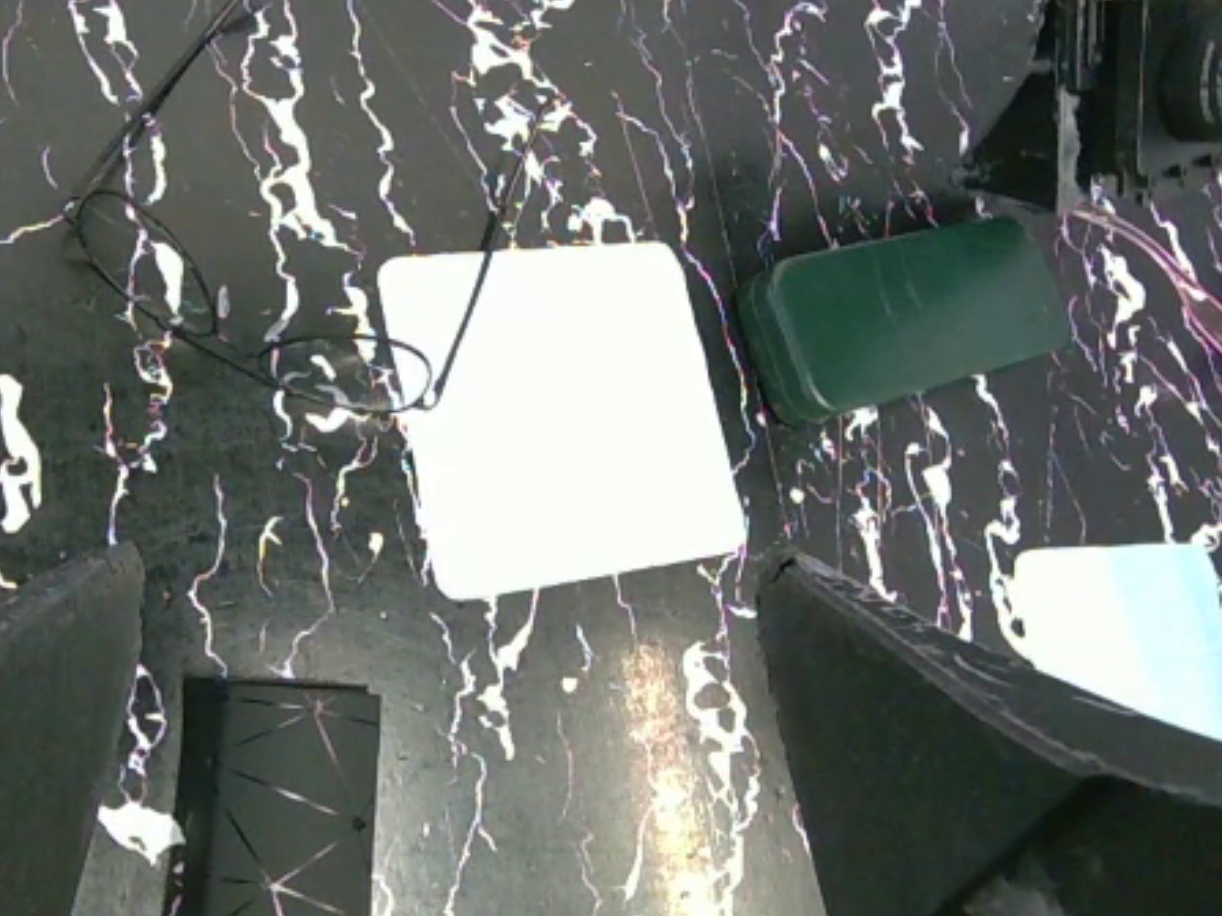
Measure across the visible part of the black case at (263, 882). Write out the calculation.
True size ≈ 5.9 cm
Endpoints: (177, 877), (371, 890)
Size in the image = √((371 - 177)² + (890 - 877)²) = 194 px
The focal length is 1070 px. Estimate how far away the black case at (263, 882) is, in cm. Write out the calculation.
Depth = focal length × true size / size in the image = 1070 × 5.9 / 194 = 32.5 cm
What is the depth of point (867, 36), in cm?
54.3
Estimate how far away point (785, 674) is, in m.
0.139
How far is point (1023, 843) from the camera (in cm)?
8.0
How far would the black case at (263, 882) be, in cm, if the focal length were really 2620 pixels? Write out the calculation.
Depth = focal length × true size / size in the image = 2620 × 5.9 / 194 = 79.7 cm
